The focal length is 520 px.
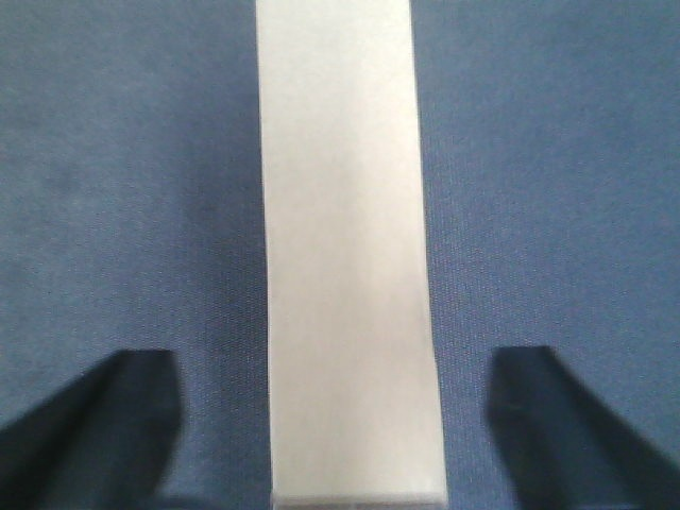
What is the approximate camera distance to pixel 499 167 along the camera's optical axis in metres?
0.330

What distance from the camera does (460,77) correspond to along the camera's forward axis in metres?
0.340

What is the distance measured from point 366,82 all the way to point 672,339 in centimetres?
27.3

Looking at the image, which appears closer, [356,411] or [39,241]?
[356,411]

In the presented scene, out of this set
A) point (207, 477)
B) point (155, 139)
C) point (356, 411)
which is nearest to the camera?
point (356, 411)

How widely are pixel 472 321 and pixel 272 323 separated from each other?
211 mm

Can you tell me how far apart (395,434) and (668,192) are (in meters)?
0.287

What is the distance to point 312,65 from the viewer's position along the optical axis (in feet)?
0.487

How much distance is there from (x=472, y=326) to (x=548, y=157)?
0.117m

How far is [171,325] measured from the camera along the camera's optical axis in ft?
1.040

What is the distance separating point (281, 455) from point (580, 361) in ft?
0.801

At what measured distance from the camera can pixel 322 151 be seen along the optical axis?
142mm

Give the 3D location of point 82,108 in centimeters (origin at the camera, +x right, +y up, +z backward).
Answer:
(-15.7, 8.0, -34.2)

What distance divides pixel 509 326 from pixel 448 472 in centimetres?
10.1

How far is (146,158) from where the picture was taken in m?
0.335

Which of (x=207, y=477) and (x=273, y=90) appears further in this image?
(x=207, y=477)

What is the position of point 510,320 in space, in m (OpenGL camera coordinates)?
(0.110, -0.052, -0.314)

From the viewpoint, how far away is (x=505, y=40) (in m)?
0.344

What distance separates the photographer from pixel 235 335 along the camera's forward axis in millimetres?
314

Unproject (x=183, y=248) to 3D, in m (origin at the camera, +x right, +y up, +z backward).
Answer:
(-0.088, -0.009, -0.325)

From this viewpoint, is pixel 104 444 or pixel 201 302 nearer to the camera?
pixel 104 444

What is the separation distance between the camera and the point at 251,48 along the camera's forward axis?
0.345 metres

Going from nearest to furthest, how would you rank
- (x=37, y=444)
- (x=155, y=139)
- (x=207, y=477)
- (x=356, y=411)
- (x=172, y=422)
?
(x=37, y=444) → (x=172, y=422) → (x=356, y=411) → (x=207, y=477) → (x=155, y=139)
